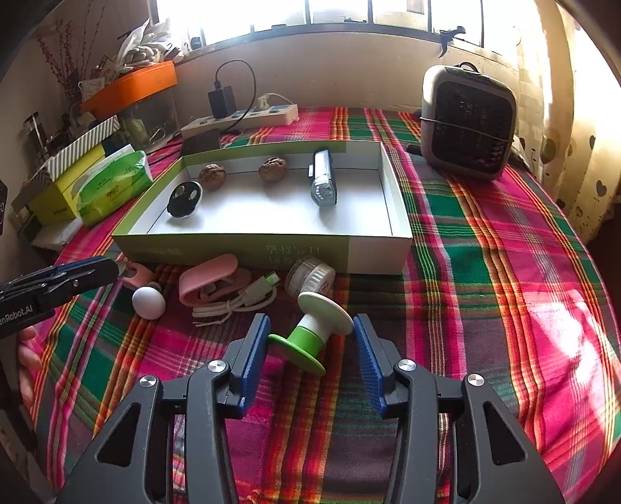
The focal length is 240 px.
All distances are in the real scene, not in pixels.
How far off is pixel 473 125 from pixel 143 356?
1.213 feet

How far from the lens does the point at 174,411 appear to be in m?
0.060

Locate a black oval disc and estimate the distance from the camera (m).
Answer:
(185, 200), 0.210 m

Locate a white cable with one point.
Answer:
(237, 301)

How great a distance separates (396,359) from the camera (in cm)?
8.0

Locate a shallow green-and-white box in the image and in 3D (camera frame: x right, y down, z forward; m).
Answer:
(380, 248), at (0.042, -0.007, 0.134)

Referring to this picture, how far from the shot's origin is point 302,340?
10.6cm

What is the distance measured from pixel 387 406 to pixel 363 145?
23.3cm

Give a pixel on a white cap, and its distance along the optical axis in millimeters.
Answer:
(311, 275), 128 millimeters

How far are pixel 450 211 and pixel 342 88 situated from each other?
44.1 cm

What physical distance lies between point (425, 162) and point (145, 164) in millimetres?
388

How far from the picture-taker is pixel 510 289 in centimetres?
13.4

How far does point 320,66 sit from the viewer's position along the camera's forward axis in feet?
1.362

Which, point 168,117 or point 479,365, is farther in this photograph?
point 168,117

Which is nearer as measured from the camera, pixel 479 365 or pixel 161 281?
pixel 479 365

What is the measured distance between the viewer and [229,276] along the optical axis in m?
0.151

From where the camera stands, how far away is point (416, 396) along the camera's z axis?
6.0 cm

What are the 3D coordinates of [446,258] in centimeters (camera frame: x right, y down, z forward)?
(10.3, -0.1, 15.9)

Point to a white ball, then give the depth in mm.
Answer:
(148, 303), 134 mm

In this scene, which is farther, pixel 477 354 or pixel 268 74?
pixel 268 74

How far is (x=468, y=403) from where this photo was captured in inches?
2.12

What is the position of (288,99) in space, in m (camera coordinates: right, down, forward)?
(-0.051, -0.391, 0.486)

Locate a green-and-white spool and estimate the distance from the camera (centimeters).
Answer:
(314,330), 11.0 centimeters
